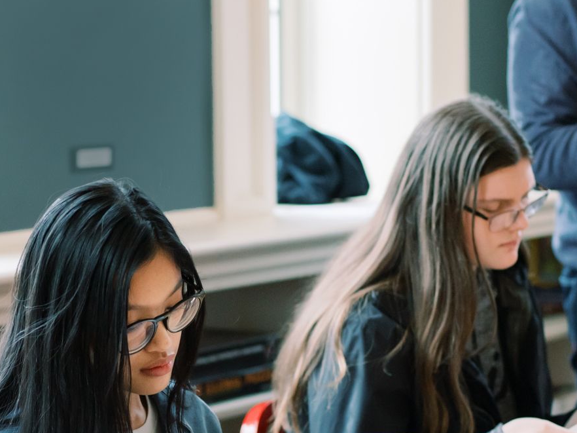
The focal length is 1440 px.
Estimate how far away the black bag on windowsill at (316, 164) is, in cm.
395.3
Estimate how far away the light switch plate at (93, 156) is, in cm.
309.0
